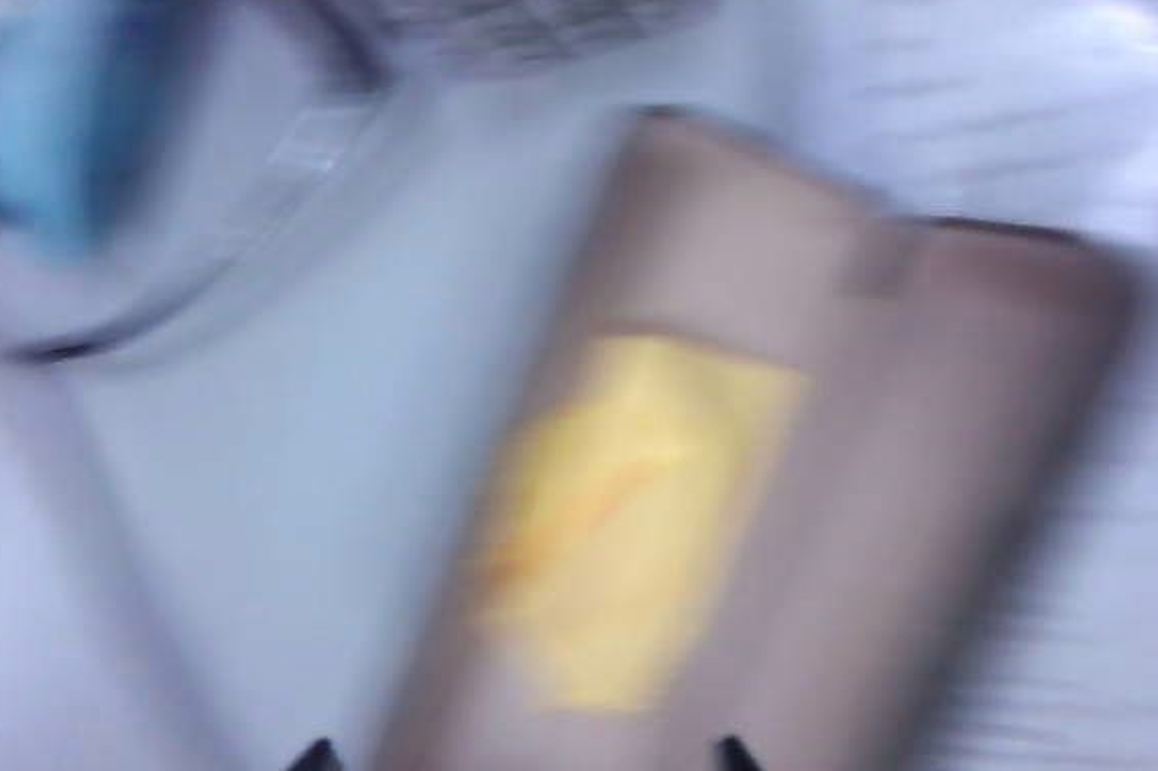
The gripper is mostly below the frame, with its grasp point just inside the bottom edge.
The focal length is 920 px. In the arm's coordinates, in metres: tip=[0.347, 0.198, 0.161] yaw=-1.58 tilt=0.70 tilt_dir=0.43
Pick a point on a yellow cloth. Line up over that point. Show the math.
Yellow cloth: pixel (625, 521)
Where the gripper would land: (766, 598)
Offset right in the picture ≈ -0.031 m
Offset up in the picture ≈ 0.017 m
Picture right, in the arm's axes = (cos(yaw), sin(yaw)) = (cos(-1.58), sin(-1.58)) = (-0.009, -1.000)
Picture up, in the arm's axes = (-sin(yaw), cos(yaw)) = (1.000, -0.009)
Move = offset right × picture right + offset up × picture up = -0.031 × (-0.009, -1.000) + 0.017 × (1.000, -0.009) = (0.017, 0.031) m
Target = tip + move = (0.347, 0.198) + (0.017, 0.031) = (0.364, 0.229) m
Length of the move = √(0.017² + 0.031²) = 0.035 m
Lined up before moving (within 0.02 m)? 0.035 ≥ 0.02, so no
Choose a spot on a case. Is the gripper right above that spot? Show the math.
Case: pixel (768, 499)
Where the gripper would land: (766, 598)
Offset right in the picture ≈ 0.001 m
Offset up in the picture ≈ 0.022 m
Picture right, in the arm's axes = (cos(yaw), sin(yaw)) = (cos(-1.58), sin(-1.58)) = (-0.009, -1.000)
Picture up, in the arm's axes = (-sin(yaw), cos(yaw)) = (1.000, -0.009)
Move = offset right × picture right + offset up × picture up = 0.001 × (-0.009, -1.000) + 0.022 × (1.000, -0.009) = (0.022, -0.001) m
Target = tip + move = (0.347, 0.198) + (0.022, -0.001) = (0.369, 0.197) m
Length of the move = √(0.022² + (-0.001)²) = 0.022 m
Lined up (within 0.02 m)? 0.022 ≥ 0.02, so no
